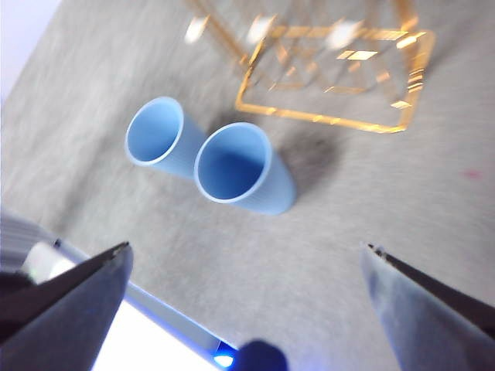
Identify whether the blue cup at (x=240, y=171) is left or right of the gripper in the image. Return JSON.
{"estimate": "left"}

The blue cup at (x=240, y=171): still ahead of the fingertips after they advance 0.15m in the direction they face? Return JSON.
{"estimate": true}

